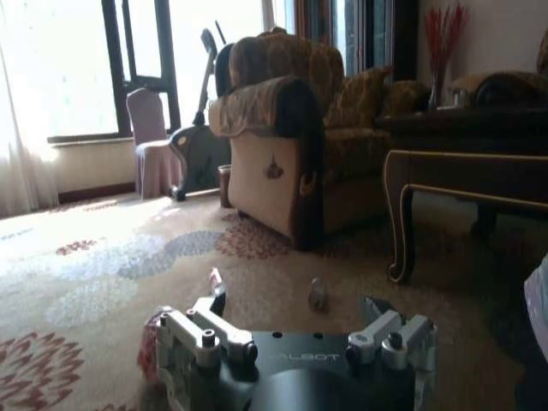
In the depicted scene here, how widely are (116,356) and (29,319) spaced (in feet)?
1.615

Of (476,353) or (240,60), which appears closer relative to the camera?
(476,353)

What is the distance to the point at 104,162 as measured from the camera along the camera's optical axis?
305.8 centimetres

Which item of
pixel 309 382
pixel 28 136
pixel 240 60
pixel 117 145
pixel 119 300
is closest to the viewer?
pixel 309 382

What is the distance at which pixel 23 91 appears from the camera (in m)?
2.645

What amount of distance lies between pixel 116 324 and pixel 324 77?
1.850 metres

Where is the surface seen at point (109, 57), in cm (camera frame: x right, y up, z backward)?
(-188.0, 126.5, -308.7)

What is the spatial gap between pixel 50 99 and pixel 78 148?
436 millimetres

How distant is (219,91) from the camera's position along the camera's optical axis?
1.921m

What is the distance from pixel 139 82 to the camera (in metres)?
3.255

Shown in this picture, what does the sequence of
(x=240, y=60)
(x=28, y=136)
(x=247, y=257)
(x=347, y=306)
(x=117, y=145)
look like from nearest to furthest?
(x=347, y=306), (x=247, y=257), (x=240, y=60), (x=28, y=136), (x=117, y=145)

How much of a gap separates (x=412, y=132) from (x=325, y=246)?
2.187 feet

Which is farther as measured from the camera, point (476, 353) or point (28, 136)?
point (28, 136)

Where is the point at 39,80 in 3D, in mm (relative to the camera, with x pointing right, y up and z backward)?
(-2384, 970, -2778)

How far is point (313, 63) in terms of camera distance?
2148mm

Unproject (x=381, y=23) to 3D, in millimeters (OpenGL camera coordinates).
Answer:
(1180, 1586, -3161)

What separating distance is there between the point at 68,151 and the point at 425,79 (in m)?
3.816

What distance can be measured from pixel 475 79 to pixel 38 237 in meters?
3.429

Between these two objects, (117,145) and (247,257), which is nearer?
(247,257)

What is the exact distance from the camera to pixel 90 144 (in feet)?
9.733

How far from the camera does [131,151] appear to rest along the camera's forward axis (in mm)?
3187

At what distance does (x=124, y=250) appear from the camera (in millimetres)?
1622

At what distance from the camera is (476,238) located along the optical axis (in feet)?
4.797
